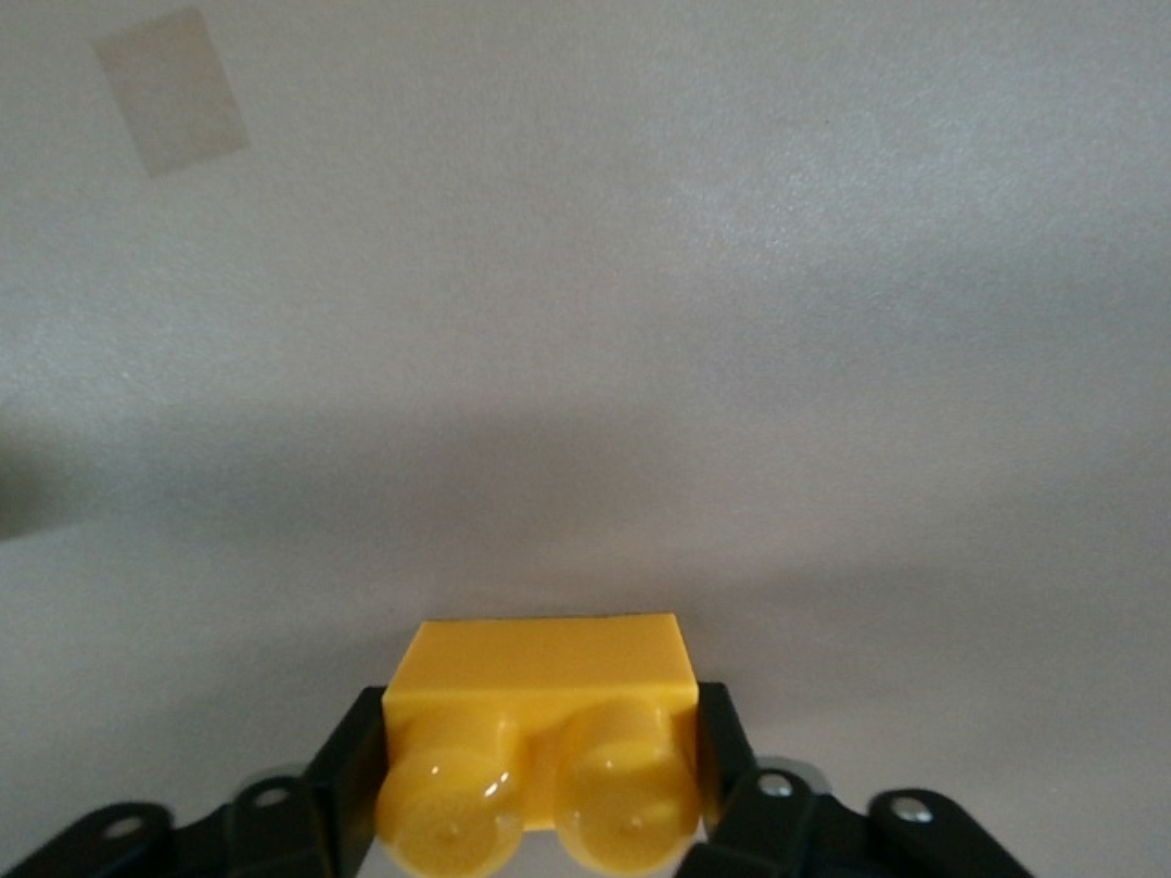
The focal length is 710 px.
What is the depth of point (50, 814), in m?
0.176
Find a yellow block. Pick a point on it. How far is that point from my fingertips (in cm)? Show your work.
Where the fingertips would meet: pixel (546, 715), depth ~ 16.4 cm
Yellow block: pixel (531, 723), depth ~ 13.8 cm
Forward = object depth - fingertip depth = 13.8 - 16.4 = -2.6 cm
Right of the fingertips ~ -0.1 cm
Down from the fingertips ~ -0.8 cm
Straight-line distance = sqrt(forward**2 + right**2 + down**2) = sqrt((-2.6)**2 + (-0.1)**2 + (-0.8)**2) = 2.7 cm
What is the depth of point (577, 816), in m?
0.126
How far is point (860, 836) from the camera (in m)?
0.106
